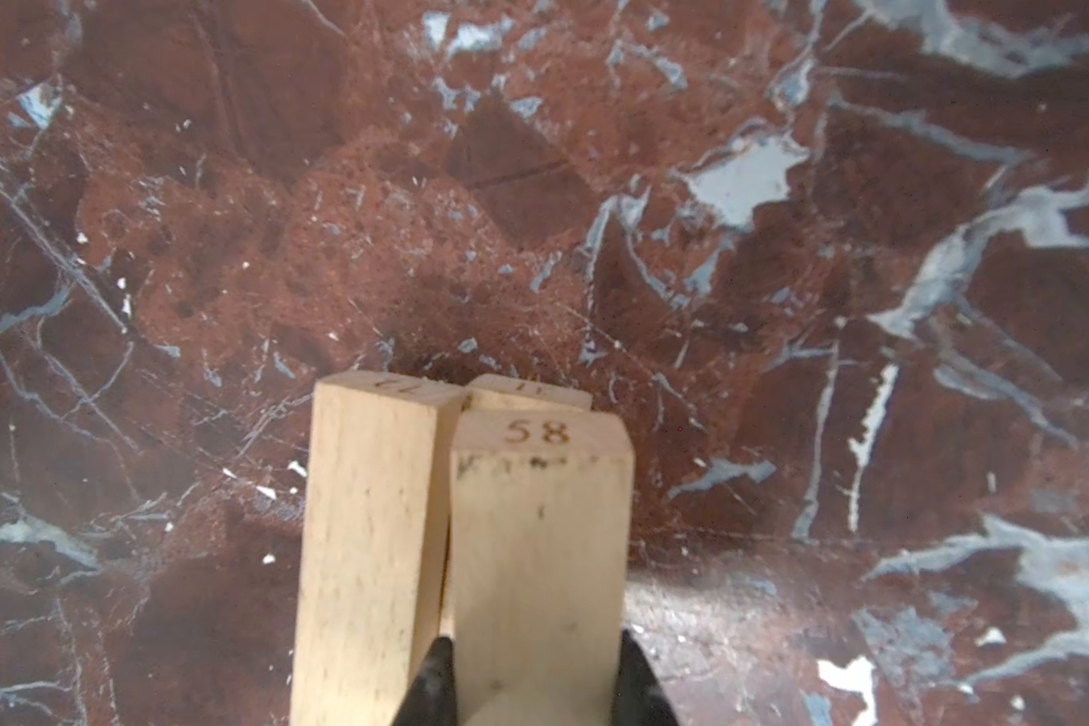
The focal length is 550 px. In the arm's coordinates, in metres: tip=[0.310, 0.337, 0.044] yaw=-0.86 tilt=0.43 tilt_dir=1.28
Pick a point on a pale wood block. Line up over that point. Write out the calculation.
Pale wood block: pixel (538, 466)
Spot straight below the gripper: (519, 662)
Gap right in the image ≈ 0.007 m
Gap up in the image ≈ 0.039 m
Image right, in the arm's axes = (cos(yaw), sin(yaw)) = (cos(-0.86), sin(-0.86)) = (0.652, -0.758)
Image up, in the arm's axes = (-sin(yaw), cos(yaw)) = (0.758, 0.652)
Move = gap right · image right + gap up · image up = 0.007 · (0.652, -0.758) + 0.039 · (0.758, 0.652) = (0.034, 0.020) m
Goal = tip + move = (0.310, 0.337) + (0.034, 0.020) = (0.344, 0.357) m
Length of the move = √(0.034² + 0.020²) = 0.039 m
Lined up to begin with (within 0.02 m)? 0.039 ≥ 0.02, so no
